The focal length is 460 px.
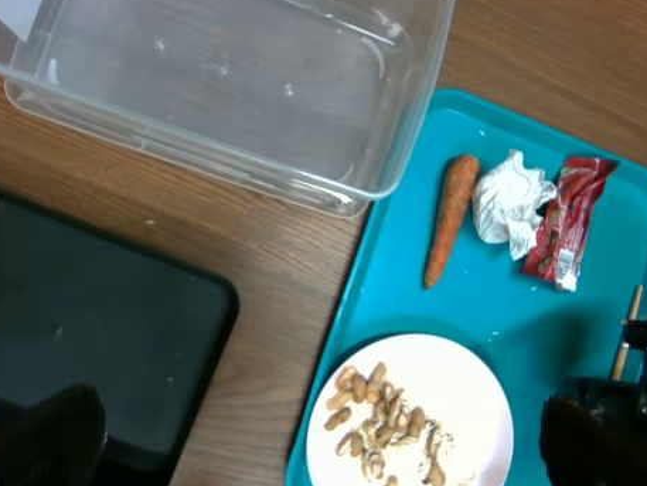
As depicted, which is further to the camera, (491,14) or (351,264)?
(491,14)

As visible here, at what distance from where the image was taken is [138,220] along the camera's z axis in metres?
0.393

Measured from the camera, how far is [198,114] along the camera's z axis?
0.403 m

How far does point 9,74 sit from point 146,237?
0.153 metres

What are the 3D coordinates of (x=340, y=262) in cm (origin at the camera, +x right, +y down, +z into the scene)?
(1.5, 1.8, 41.8)

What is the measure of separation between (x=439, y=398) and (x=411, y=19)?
1.100 ft

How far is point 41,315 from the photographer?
1.232 feet

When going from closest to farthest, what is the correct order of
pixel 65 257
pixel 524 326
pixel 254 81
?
1. pixel 65 257
2. pixel 254 81
3. pixel 524 326

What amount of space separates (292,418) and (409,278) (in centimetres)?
16.4

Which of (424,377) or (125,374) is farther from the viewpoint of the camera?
(424,377)

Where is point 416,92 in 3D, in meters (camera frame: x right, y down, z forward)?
(0.070, -0.112, 0.343)

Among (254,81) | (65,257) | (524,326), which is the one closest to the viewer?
(65,257)

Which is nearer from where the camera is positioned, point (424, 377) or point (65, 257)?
point (65, 257)

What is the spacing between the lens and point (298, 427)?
1.328 ft

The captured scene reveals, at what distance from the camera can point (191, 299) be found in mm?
394

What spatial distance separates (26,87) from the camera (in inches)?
14.92

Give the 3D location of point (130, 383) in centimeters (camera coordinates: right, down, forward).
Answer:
(-16.1, 11.8, 38.3)

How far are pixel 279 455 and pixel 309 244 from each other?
187 millimetres

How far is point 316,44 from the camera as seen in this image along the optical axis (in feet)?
1.381

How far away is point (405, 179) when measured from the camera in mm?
429

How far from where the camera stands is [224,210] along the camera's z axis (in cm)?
40.5

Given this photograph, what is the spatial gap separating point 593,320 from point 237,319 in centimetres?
34.6

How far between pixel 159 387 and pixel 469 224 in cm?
31.3
